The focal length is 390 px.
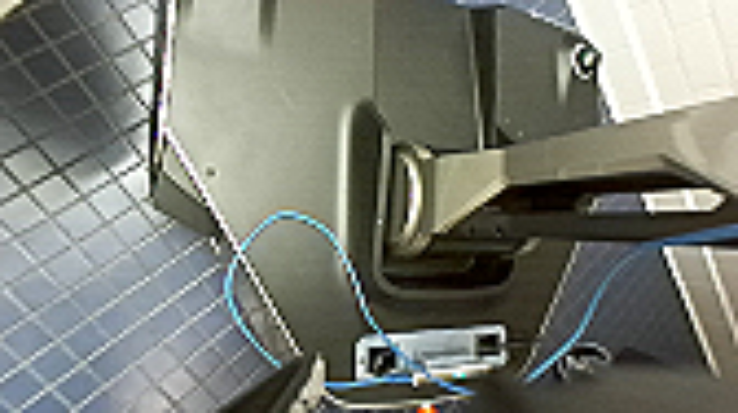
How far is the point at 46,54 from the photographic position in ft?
1.86

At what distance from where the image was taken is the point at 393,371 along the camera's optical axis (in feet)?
1.48

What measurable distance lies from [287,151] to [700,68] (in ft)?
3.20

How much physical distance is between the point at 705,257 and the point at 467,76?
1078 millimetres

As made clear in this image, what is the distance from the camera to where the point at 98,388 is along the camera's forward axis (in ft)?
2.04

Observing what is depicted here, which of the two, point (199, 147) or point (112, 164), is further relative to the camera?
point (112, 164)

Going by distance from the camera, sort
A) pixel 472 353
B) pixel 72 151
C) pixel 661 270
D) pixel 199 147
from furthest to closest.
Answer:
pixel 661 270
pixel 72 151
pixel 472 353
pixel 199 147

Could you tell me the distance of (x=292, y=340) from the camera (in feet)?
1.33

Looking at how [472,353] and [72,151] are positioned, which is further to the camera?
[72,151]

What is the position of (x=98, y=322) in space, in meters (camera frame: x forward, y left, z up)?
(0.616, 0.416, -0.165)

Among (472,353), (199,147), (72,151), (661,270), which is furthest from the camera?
(661,270)

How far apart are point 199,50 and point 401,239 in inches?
10.86

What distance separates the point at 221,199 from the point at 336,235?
124 millimetres

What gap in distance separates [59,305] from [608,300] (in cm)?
129.0

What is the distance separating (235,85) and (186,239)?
1.159ft

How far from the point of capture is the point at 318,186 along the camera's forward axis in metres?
0.43

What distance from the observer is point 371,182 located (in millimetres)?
428

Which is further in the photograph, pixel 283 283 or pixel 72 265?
pixel 72 265

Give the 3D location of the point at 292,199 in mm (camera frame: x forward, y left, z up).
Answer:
(417, 76, 19)

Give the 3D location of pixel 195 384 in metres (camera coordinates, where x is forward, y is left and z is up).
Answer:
(0.682, 0.292, -0.290)

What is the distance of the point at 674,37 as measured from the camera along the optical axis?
87.0 centimetres

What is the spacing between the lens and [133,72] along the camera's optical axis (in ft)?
2.02

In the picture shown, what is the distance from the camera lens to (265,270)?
397 millimetres
